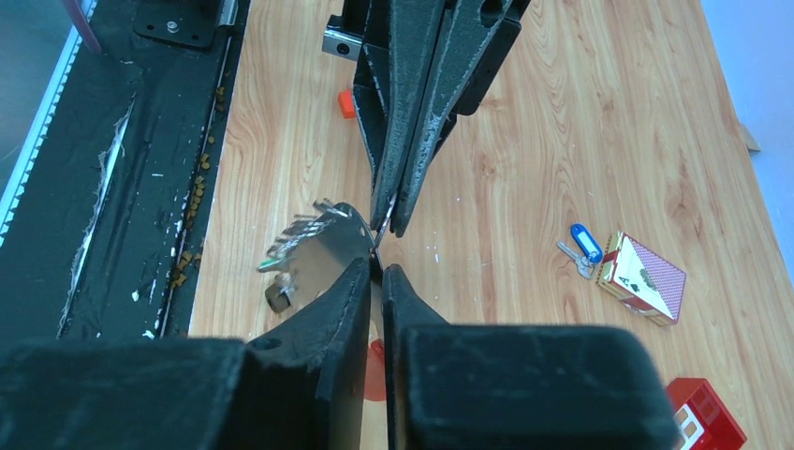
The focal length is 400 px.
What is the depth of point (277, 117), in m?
0.398
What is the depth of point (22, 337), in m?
0.284
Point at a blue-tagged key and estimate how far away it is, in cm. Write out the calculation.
Position in the image: (585, 241)
Opposite edges: (573, 225), (600, 260)
Apparent size = √((600 - 573)² + (260 - 225)²) = 44 px
Real size ≈ 4.8 cm
Distance = focal length × real size / apparent size = 400 × 4.8 / 44 = 43.6 cm
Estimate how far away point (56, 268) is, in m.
0.303
